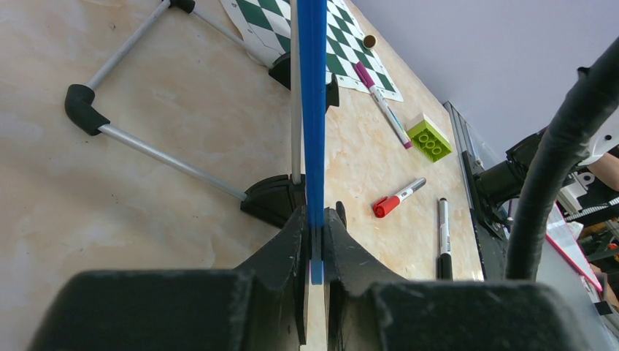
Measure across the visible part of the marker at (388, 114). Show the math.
Real span: about 14.2 cm
Edges: (356, 64), (409, 147)
Apparent span = sqrt((409 - 356)^2 + (147 - 64)^2) = 98 px
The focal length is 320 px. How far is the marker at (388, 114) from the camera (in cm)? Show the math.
Distance = focal length * real span / apparent span = 320 * 14.2 / 98 = 46.4 cm
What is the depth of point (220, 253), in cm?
16.7
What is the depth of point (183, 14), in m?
0.247
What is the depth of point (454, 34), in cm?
69.1
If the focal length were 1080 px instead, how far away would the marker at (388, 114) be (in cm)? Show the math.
Distance = focal length * real span / apparent span = 1080 * 14.2 / 98 = 156.5 cm
